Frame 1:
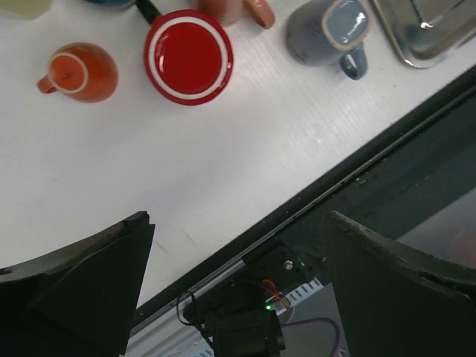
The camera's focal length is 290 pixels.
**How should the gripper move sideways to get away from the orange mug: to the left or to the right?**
Right.

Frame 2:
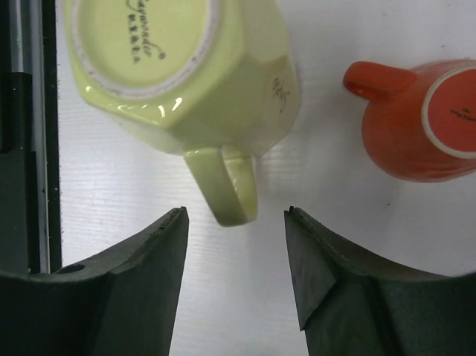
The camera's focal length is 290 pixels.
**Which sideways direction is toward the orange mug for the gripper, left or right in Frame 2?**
Right.

